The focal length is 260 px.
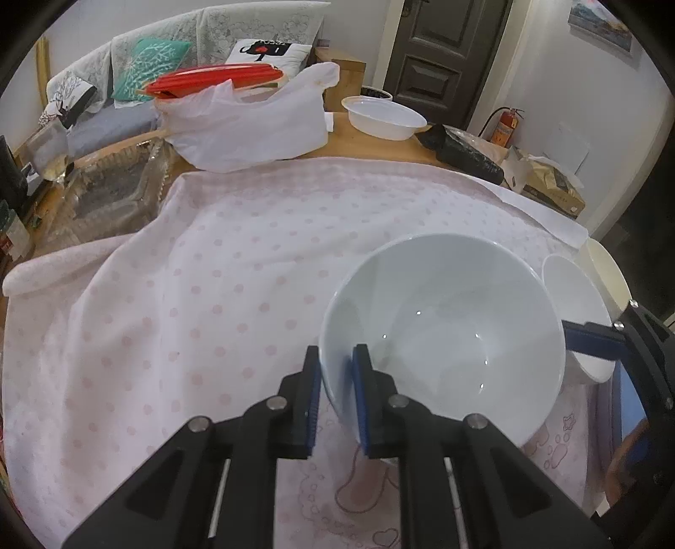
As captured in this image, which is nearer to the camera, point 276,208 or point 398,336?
point 398,336

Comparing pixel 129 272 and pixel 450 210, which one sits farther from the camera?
pixel 450 210

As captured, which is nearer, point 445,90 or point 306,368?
point 306,368

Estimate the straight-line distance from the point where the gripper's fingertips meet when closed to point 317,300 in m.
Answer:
0.06

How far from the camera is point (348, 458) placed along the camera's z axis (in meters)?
0.12

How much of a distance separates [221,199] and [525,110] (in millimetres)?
2174

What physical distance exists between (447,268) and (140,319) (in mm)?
207

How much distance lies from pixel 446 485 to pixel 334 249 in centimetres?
18.3

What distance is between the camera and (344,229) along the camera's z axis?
0.726 feet

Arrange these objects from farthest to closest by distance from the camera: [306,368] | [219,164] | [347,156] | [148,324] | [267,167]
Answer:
[347,156], [267,167], [219,164], [148,324], [306,368]

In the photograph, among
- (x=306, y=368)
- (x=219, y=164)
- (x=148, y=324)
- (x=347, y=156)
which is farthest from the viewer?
(x=347, y=156)

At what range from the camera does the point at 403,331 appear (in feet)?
0.51

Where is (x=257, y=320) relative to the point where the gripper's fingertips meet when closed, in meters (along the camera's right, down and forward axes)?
(-0.052, -0.012, 0.033)

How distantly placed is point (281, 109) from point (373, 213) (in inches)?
5.25

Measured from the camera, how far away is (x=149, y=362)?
13.1 cm

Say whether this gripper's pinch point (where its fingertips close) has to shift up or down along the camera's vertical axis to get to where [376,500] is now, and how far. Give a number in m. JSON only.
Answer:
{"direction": "down", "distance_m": 0.089}

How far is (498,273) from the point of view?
12.7 cm

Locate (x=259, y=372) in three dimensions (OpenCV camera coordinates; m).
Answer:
(-0.047, 0.052, 0.145)

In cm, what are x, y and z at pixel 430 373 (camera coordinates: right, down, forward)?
(5.9, 5.5, 14.9)

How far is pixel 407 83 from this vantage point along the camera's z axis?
1.42 m

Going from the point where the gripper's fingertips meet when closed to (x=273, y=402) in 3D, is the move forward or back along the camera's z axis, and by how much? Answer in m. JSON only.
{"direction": "back", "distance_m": 0.052}

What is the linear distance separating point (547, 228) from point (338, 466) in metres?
0.41

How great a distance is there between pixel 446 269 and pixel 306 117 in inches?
7.58

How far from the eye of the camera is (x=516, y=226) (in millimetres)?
279

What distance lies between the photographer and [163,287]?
0.533 feet

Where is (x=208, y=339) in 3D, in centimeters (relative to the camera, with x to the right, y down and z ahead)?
(-8.2, 3.4, 15.0)

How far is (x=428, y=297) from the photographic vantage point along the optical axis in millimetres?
152
